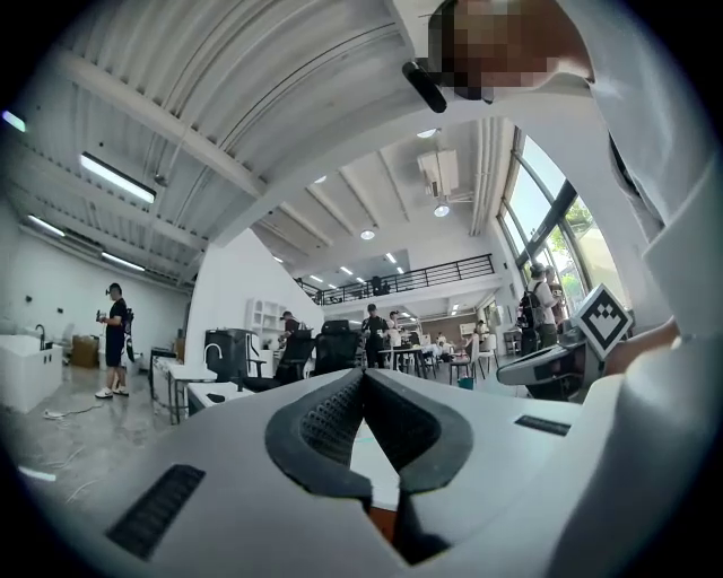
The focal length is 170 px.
please estimate depth for the spot at (493, 285)
(Unit: feet) 17.4ft
please estimate depth for the spot at (398, 149)
(Unit: feet) 13.9ft
please estimate depth for the spot at (478, 257)
(Unit: feet) 19.1ft
please estimate depth for the spot at (353, 198)
(Unit: feet) 21.1ft
please estimate depth for the spot at (250, 289)
(Unit: feet) 11.7ft
